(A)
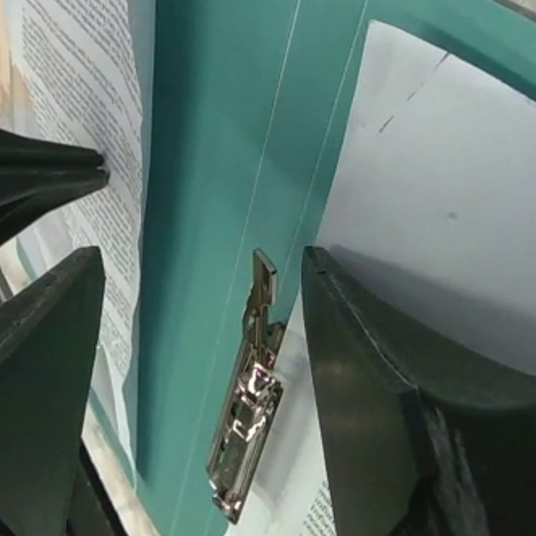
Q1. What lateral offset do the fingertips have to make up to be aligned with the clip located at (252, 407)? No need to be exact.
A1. Right by 13 mm.

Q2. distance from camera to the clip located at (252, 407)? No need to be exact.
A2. 187 mm.

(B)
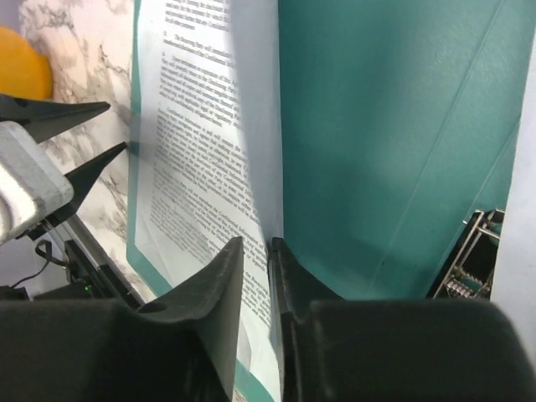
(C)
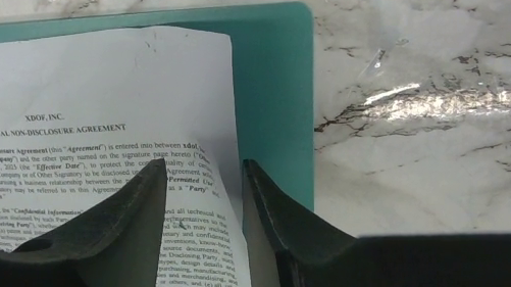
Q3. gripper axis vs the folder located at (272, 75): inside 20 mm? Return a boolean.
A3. False

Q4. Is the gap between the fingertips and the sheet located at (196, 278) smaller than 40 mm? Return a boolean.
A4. False

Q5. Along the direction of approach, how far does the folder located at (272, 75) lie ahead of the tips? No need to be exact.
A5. 34 mm.

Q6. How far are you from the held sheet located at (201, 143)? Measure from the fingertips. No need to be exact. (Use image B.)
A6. 98 mm.

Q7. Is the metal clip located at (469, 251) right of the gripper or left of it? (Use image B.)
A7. Right.

